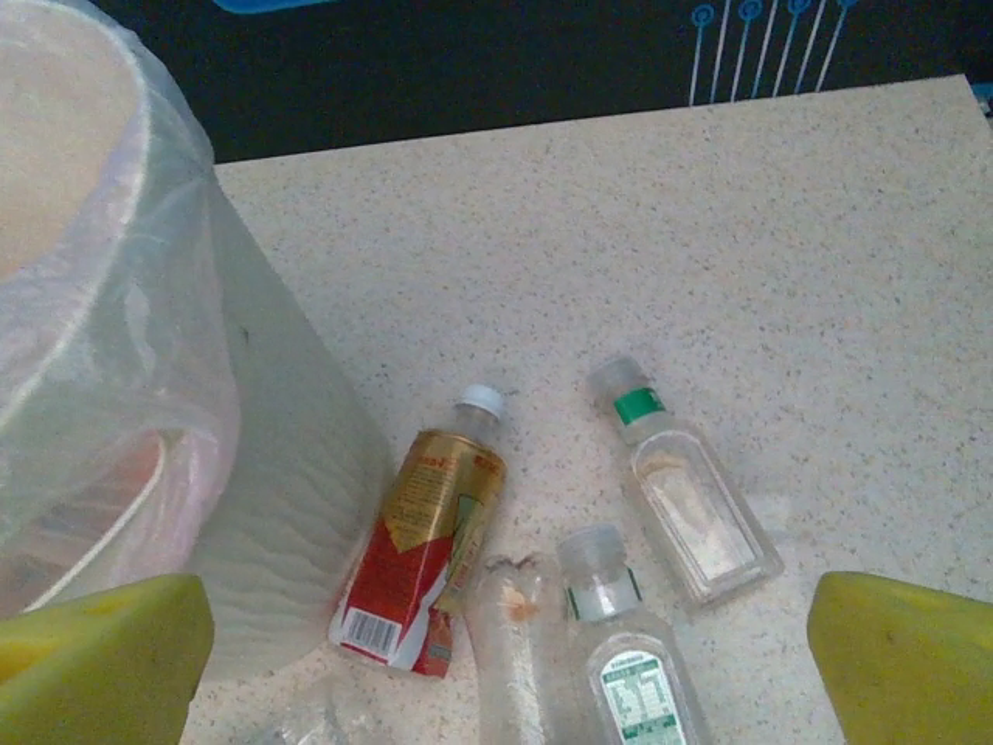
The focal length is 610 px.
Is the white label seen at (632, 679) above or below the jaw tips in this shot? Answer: Below.
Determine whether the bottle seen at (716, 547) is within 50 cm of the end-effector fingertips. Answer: Yes.
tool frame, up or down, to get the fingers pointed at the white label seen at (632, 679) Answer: down
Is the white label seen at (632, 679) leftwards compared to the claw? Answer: No.
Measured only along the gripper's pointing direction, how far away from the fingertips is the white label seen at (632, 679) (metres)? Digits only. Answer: 0.139
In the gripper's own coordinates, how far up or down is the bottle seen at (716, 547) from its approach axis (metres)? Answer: 0.156 down
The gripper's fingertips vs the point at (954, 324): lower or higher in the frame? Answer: Lower.
